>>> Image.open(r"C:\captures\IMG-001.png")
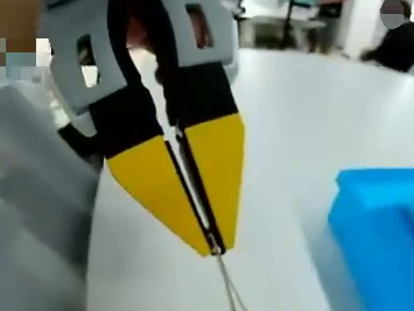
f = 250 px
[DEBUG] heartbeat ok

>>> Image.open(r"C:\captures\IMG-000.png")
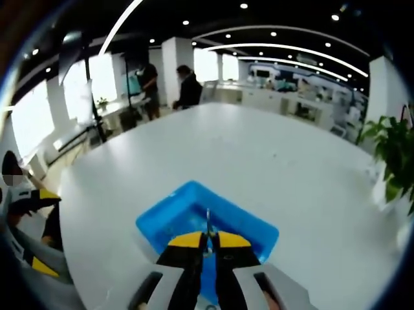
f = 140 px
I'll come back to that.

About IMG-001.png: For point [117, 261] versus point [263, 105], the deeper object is point [263, 105].
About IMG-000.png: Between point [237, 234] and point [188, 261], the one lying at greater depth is point [237, 234].
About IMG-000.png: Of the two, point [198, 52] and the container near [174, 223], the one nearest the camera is the container near [174, 223].
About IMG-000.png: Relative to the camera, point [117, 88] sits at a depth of 2.841m.
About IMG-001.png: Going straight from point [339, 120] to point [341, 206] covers 0.229m.
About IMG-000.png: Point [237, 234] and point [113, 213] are 0.257m apart.
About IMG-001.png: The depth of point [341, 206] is 0.176m.
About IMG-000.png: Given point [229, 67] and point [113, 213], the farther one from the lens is point [229, 67].
